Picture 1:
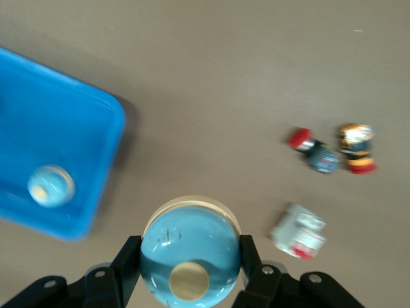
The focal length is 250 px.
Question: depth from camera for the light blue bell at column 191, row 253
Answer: Looking through the camera, the light blue bell at column 191, row 253 is about 127 millimeters away.

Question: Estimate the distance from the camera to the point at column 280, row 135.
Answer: The picture puts the point at column 280, row 135 at a depth of 411 millimeters.

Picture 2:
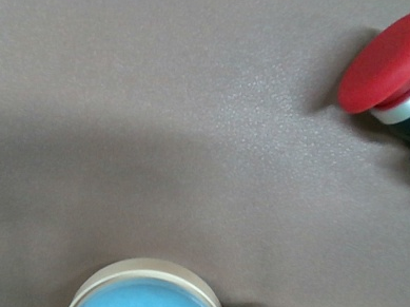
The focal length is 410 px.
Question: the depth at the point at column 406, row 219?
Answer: The point at column 406, row 219 lies at roughly 159 millimeters from the camera.

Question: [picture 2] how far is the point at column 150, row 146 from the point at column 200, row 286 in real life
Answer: The direct distance between the point at column 200, row 286 and the point at column 150, row 146 works out to 54 millimeters.

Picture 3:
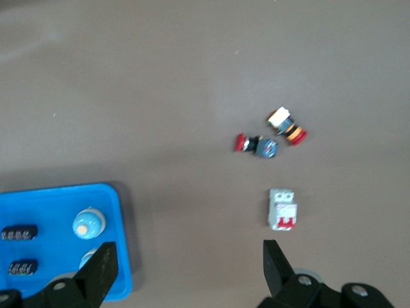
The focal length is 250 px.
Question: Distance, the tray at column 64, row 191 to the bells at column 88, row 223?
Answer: The bells at column 88, row 223 lie at a distance from the tray at column 64, row 191 of about 84 millimeters.

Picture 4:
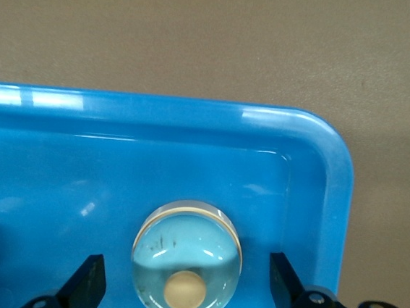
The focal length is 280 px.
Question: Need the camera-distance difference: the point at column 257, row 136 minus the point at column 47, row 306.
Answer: The distance from the camera to the point at column 257, row 136 exceeds that to the point at column 47, row 306 by 39 millimeters.

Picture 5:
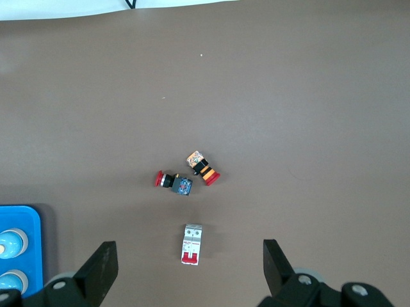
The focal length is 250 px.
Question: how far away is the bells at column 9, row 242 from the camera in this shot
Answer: Measured from the camera, the bells at column 9, row 242 are 535 millimeters away.

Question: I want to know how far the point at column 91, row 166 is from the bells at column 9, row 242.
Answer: The estimated distance from the bells at column 9, row 242 to the point at column 91, row 166 is 237 millimeters.

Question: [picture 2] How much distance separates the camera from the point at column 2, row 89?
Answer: The point at column 2, row 89 lies at roughly 144 millimeters from the camera.

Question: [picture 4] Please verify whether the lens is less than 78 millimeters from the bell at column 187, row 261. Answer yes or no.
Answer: no

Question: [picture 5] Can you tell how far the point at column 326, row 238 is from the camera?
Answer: The distance from the camera to the point at column 326, row 238 is 565 millimeters.

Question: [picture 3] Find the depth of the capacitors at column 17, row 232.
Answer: The picture puts the capacitors at column 17, row 232 at a depth of 529 millimeters.

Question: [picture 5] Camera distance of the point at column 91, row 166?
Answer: The distance from the camera to the point at column 91, row 166 is 566 millimeters.

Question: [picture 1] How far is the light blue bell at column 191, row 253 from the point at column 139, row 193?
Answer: The straight-line distance between the light blue bell at column 191, row 253 and the point at column 139, row 193 is 329 millimeters.

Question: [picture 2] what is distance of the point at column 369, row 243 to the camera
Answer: The distance from the camera to the point at column 369, row 243 comes out to 158 millimeters.

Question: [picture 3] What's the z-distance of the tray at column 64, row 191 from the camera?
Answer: The distance from the camera to the tray at column 64, row 191 is 510 millimeters.

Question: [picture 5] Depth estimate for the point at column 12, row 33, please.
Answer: The estimated depth of the point at column 12, row 33 from the camera is 561 millimeters.

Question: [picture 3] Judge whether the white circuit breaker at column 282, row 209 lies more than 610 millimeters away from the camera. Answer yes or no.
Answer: no

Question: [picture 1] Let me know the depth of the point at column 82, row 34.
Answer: The point at column 82, row 34 sits 373 millimeters from the camera.

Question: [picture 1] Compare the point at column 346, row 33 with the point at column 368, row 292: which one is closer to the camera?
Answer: Of the point at column 346, row 33 and the point at column 368, row 292, the lower depth value goes to the point at column 346, row 33.

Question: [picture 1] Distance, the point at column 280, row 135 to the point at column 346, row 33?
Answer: The distance of the point at column 280, row 135 from the point at column 346, row 33 is about 180 millimeters.

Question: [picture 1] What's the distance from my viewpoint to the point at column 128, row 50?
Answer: Looking through the camera, the point at column 128, row 50 is about 379 millimeters away.

